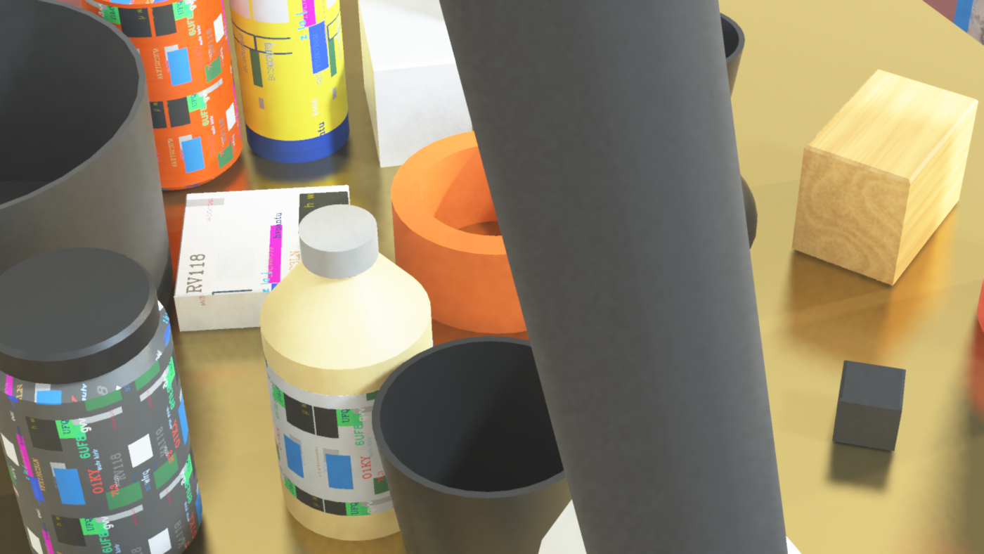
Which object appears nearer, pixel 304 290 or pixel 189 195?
pixel 304 290

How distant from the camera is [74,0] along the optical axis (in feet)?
9.39

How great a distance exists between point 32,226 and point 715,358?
0.41m

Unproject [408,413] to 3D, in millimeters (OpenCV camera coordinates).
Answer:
(-32, 52, 642)

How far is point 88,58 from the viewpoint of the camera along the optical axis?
0.83 metres

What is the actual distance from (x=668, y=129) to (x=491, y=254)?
0.44 metres

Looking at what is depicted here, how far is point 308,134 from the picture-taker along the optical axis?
90.3cm

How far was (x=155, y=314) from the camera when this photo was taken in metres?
0.63

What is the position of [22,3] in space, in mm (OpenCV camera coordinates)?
(-234, -136, 829)

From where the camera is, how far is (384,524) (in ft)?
2.28

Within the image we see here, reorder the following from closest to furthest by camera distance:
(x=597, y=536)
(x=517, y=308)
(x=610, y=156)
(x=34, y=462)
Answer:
(x=610, y=156) → (x=597, y=536) → (x=34, y=462) → (x=517, y=308)

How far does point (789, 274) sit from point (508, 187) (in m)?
0.50

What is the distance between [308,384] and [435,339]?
0.518 feet

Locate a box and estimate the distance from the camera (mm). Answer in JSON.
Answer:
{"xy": [240, 252], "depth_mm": 814}

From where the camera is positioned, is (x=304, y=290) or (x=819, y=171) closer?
(x=304, y=290)

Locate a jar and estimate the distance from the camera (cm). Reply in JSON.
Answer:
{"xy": [94, 408], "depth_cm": 61.4}

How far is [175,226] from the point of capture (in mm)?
870

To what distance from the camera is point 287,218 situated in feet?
2.74

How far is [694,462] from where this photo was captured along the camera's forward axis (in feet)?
1.32
